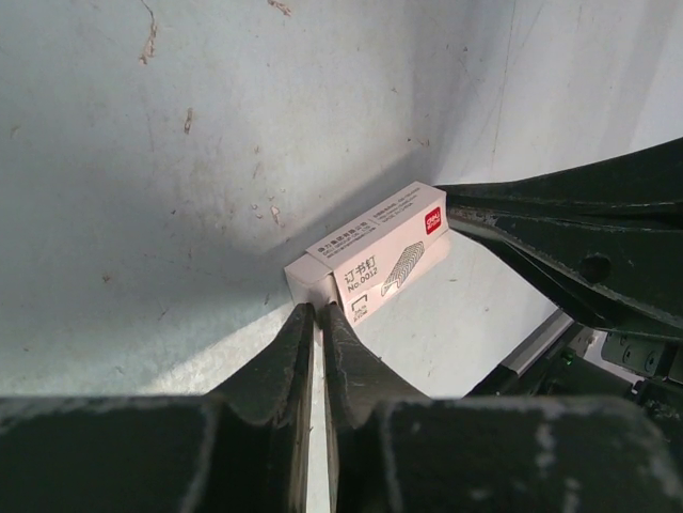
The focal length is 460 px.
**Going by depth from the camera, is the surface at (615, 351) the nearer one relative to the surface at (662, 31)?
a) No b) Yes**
b

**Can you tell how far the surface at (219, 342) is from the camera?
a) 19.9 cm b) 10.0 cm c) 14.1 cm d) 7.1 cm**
c

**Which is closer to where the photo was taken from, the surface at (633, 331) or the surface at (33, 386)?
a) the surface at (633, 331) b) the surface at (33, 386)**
b

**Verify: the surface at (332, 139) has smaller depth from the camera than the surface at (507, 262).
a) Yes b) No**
a

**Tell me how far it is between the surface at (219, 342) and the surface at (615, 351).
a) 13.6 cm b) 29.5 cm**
a

